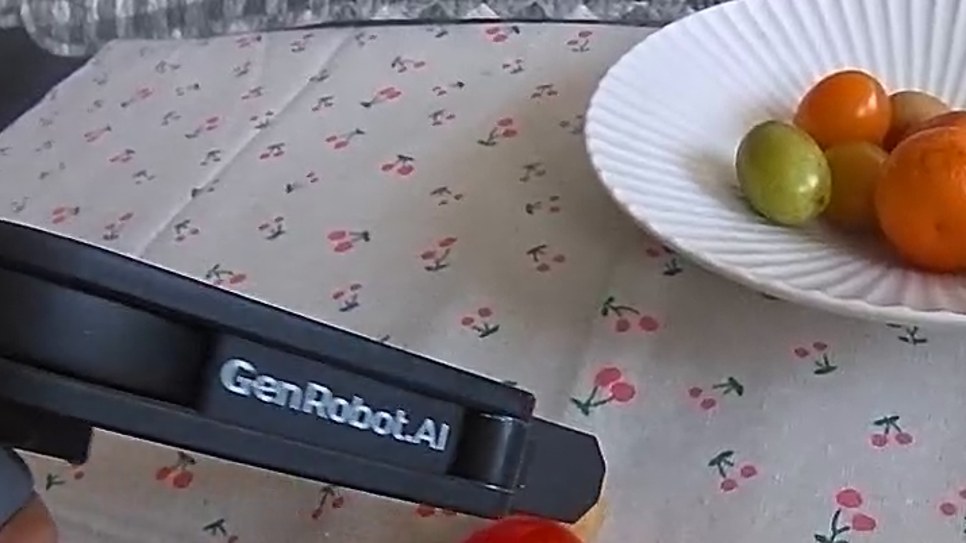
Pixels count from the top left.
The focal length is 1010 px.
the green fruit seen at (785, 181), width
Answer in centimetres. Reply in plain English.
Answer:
The real-world width of the green fruit seen at (785, 181) is close to 2.8 cm.
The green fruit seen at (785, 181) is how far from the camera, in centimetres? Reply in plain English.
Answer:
Looking through the camera, the green fruit seen at (785, 181) is about 28.7 cm away.
